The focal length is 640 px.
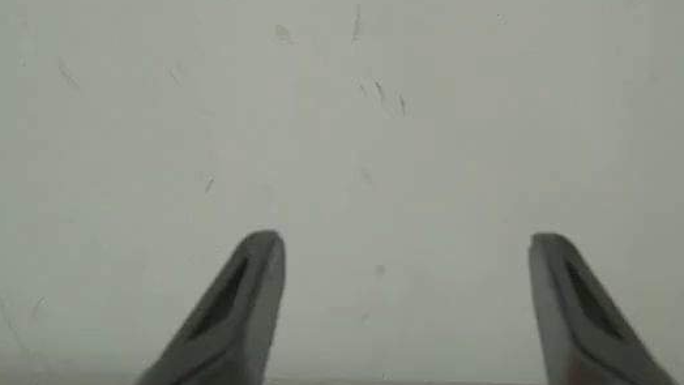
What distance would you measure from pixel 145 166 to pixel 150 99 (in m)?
0.063

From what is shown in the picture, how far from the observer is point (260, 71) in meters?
0.551

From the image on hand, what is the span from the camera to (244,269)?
0.326ft

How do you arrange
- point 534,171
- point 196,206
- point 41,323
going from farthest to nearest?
1. point 41,323
2. point 196,206
3. point 534,171

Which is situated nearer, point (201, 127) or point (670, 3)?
point (670, 3)

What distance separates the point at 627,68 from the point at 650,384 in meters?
0.474

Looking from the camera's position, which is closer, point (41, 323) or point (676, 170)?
point (676, 170)

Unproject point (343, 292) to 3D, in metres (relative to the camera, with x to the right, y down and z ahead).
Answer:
(0.002, 0.094, 0.607)

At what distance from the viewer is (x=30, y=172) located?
0.630 meters

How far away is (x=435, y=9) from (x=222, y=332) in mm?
457

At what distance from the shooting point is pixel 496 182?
54.1 cm

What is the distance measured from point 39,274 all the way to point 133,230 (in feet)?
0.390

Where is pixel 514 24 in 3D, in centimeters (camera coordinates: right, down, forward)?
(13.7, -13.4, 49.5)

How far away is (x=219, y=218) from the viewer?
0.606 metres

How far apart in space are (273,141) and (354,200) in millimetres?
87

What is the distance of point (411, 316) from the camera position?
601 millimetres

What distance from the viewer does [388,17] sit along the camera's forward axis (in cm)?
51.4

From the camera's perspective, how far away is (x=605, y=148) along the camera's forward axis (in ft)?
1.677

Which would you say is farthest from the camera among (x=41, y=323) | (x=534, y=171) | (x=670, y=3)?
(x=41, y=323)

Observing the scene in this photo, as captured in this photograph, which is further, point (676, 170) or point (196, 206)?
point (196, 206)

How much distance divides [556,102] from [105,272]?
1.489 ft

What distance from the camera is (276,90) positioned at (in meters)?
0.553

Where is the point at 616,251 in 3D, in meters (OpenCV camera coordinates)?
(0.237, 0.051, 0.538)
